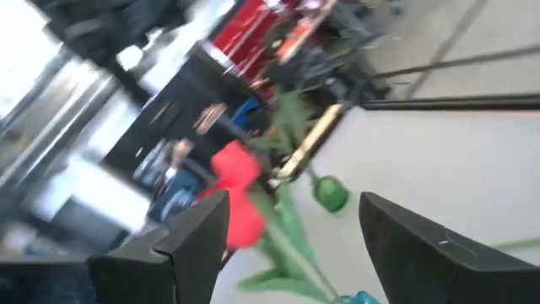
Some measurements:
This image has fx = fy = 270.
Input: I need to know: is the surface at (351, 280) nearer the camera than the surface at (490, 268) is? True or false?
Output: False.
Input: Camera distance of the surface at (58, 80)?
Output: 3.62 meters, roughly.
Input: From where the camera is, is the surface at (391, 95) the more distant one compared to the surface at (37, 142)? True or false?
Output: False.
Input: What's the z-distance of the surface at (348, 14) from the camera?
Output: That's 3.62 meters.
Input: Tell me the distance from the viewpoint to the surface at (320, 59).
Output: It's roughly 3.81 meters from the lens.
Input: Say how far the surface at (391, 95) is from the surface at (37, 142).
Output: About 4.55 meters, straight-line.
